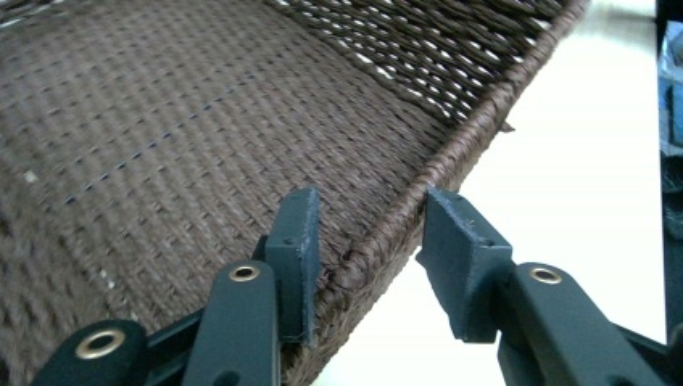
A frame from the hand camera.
depth reading for the spot at pixel 482,324: 78 mm
camera-to-spot at pixel 516,272 distance: 70 mm
depth of the spot at pixel 558,50: 334 mm
camera range to the spot at pixel 250,314: 59 mm
distance from camera to the spot at pixel 476,264: 74 mm
distance from camera to the spot at pixel 577,44: 341 mm
